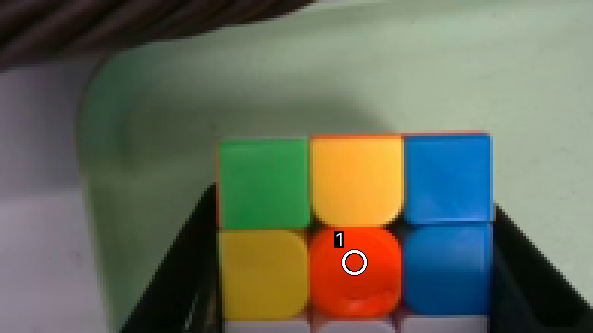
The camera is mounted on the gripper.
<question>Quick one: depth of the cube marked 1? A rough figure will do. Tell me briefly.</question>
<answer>About 9 cm from the camera.</answer>
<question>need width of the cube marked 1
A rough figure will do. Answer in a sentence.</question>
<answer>I'd estimate 2 cm.</answer>
